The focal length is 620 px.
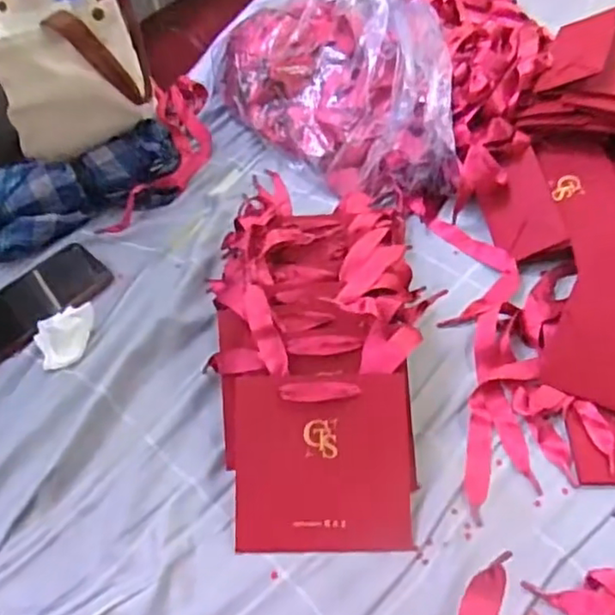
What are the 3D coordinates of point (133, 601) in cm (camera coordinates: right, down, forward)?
(-13.2, 22.2, 46.6)

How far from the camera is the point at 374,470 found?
0.496 metres

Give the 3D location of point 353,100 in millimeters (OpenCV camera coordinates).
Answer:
(54, -243, 726)

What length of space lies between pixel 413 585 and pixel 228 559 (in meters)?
0.145

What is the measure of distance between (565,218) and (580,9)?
1.641ft

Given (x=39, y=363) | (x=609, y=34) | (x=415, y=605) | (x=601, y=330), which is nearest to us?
(x=415, y=605)

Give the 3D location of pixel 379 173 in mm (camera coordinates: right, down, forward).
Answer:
(81, -151, 695)

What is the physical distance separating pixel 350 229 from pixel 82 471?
32.9cm

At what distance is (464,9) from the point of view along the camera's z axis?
2.871 feet

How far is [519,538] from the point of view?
0.486 m

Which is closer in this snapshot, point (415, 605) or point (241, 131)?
point (415, 605)

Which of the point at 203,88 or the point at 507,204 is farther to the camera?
the point at 203,88

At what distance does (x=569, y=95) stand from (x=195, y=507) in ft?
1.813

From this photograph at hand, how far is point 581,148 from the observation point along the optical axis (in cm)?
66.1

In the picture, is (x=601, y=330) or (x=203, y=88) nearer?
(x=601, y=330)

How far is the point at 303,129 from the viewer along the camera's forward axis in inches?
29.03

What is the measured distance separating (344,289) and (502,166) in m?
0.254

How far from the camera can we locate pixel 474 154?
2.124 ft

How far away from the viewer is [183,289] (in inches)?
24.73

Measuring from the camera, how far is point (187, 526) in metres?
0.501

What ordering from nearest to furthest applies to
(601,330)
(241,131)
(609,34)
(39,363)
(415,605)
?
(415,605)
(601,330)
(39,363)
(609,34)
(241,131)

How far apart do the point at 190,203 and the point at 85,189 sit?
4.61 inches

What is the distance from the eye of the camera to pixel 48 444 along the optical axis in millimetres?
546
